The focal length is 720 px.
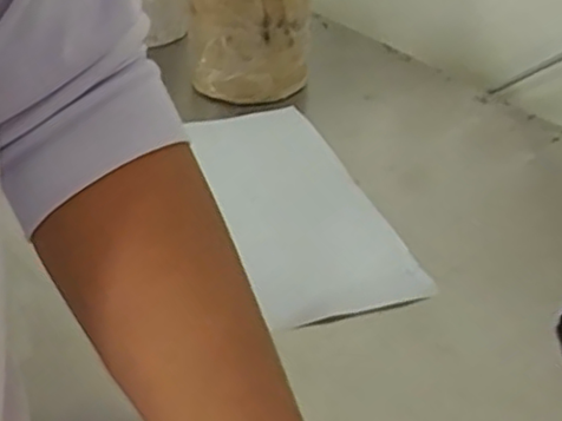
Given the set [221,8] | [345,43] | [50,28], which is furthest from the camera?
[345,43]

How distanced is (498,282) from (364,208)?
9.4 centimetres

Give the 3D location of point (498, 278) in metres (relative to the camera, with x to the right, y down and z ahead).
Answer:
(0.127, 0.041, 0.470)

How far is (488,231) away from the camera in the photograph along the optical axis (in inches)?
19.99

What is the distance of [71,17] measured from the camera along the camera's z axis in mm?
249

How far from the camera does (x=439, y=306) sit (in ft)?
1.457

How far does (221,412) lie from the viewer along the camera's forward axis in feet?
0.861

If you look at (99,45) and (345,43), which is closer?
(99,45)

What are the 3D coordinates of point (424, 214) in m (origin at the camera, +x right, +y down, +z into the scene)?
(0.092, 0.002, 0.514)

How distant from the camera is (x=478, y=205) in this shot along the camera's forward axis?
530mm

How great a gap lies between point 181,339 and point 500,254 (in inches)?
11.06

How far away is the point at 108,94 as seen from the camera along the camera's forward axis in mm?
279

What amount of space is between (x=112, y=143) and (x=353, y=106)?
361 mm

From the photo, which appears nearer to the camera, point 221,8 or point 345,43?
point 221,8

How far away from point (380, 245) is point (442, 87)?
0.718ft

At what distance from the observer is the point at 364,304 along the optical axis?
0.439 metres

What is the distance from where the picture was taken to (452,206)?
1.723 feet

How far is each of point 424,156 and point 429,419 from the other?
242 mm

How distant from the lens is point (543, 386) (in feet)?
1.345

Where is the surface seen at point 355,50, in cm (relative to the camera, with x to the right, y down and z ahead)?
(6.5, -14.9, 69.5)

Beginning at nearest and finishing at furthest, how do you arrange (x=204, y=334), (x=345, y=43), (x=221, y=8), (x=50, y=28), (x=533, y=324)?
(x=50, y=28) < (x=204, y=334) < (x=533, y=324) < (x=221, y=8) < (x=345, y=43)

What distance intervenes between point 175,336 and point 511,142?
0.406 m
